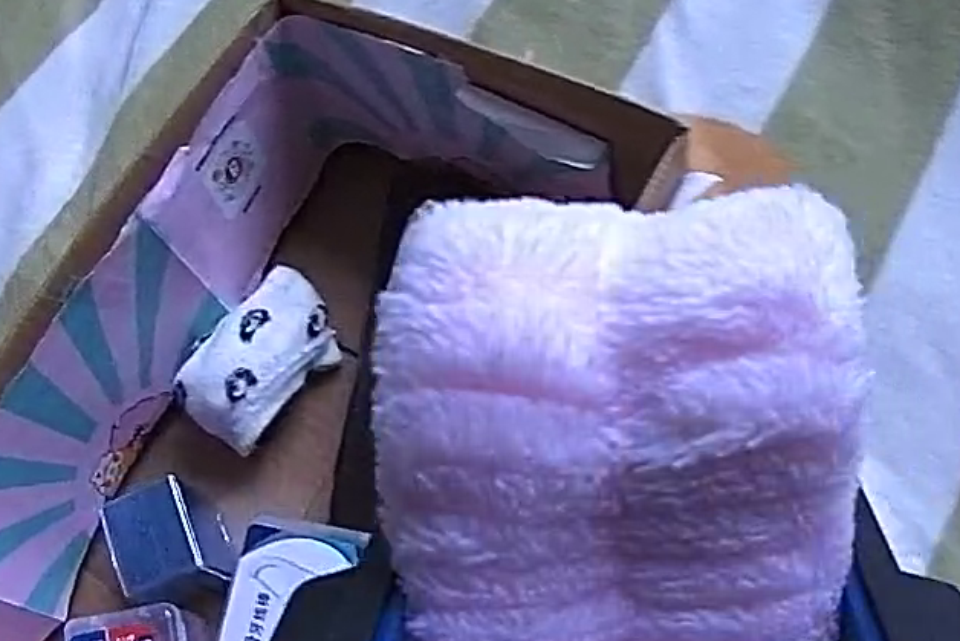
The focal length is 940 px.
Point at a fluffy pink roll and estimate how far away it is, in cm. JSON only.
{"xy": [619, 517], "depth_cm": 8.9}
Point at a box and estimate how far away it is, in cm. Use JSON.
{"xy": [315, 19], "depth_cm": 32.7}
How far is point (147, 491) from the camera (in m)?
0.305
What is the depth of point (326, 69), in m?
0.354
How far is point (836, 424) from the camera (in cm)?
8.6
